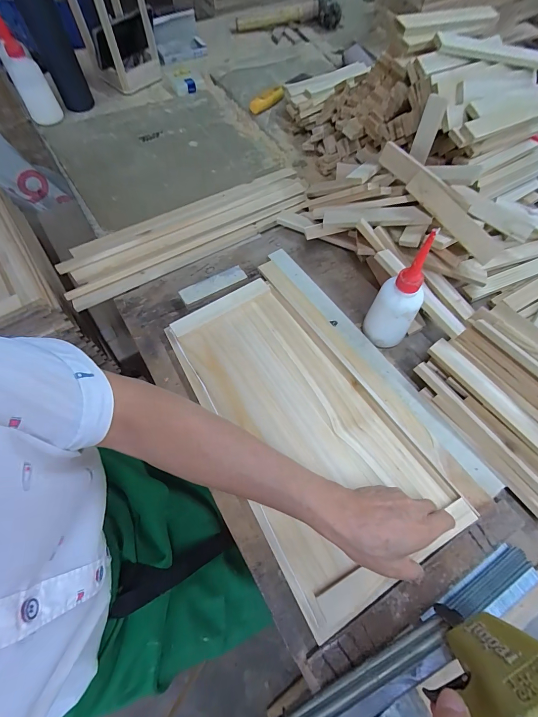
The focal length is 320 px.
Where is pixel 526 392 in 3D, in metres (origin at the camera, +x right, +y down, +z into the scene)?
(0.318, 0.045, 0.366)

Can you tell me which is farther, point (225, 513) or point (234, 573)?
point (234, 573)

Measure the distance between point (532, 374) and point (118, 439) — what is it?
1.519 feet

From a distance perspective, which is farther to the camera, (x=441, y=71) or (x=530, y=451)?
(x=441, y=71)

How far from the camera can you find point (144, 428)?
0.267 meters

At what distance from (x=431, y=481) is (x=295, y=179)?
616 millimetres

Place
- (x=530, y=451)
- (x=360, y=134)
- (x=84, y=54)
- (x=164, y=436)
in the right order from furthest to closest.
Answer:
(x=84, y=54)
(x=360, y=134)
(x=530, y=451)
(x=164, y=436)

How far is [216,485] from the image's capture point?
28.0 centimetres

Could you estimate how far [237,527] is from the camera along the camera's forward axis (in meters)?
0.349

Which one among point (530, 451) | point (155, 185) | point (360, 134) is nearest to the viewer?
point (530, 451)

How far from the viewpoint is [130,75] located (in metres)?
0.899

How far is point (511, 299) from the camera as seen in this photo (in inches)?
19.03

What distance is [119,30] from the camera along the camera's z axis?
33.04 inches

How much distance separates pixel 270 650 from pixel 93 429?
2.998 ft

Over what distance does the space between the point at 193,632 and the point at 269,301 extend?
45.8cm

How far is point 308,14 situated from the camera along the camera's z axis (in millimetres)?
939

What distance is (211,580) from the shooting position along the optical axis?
0.401 m

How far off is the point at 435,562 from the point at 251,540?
0.204 meters

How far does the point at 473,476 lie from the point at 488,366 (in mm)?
143

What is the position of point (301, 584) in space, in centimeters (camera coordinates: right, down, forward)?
(3.6, 24.2, 31.0)

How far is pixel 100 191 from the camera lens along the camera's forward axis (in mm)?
711

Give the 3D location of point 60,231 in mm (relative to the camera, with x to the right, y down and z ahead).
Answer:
(-636, -380, 1066)

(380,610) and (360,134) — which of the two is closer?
(380,610)
